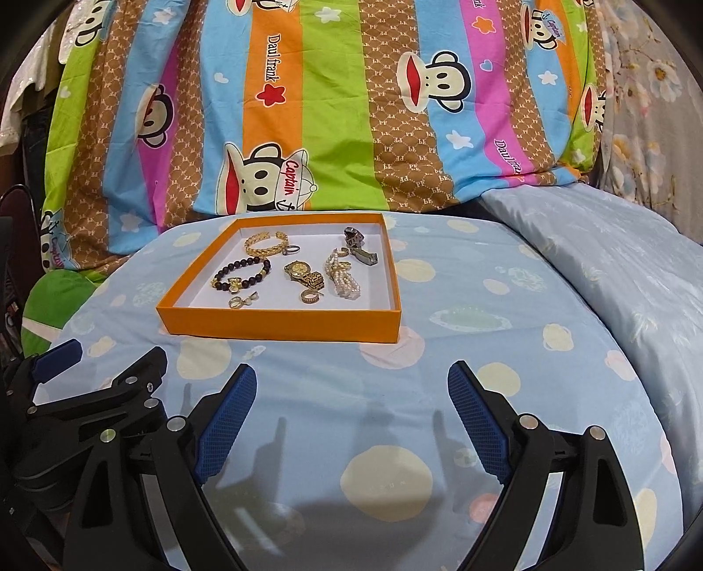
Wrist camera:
Operator: How much farther away does point [446, 116] sit than point [427, 523]?
(1) 9.5 inches
(2) 16.3 inches
(3) 5.5 inches
Robot: (2) 16.3 inches
Operator: How far is point [551, 237] from where the picture was taken?
(1) 6.0 inches
(2) 11.6 inches
Robot: (2) 11.6 inches
Operator: Can you tell how far point [428, 229] is from the camera?
(1) 14.9 inches
(2) 24.3 inches
Robot: (1) 14.9 inches
Operator: Point [519, 222] farther than point [474, 456] by?
(1) 9.2 inches
(2) 13.0 inches
Robot: (1) 9.2 inches
Operator: I want to know how far point [551, 237] is from point [427, 523].
(1) 25.3 inches
(2) 14.2 inches
Robot: (2) 14.2 inches
Operator: What distance separates point [550, 323] from the camera?
(1) 8.3 inches
(2) 16.4 inches
Robot: (1) 8.3 inches
Operator: Judging from the image, how far is point [474, 456] from point [446, 116]?
(1) 12.7 inches
(2) 18.1 inches
(3) 26.0 inches
(4) 8.8 inches
Robot: (3) 26.0 inches
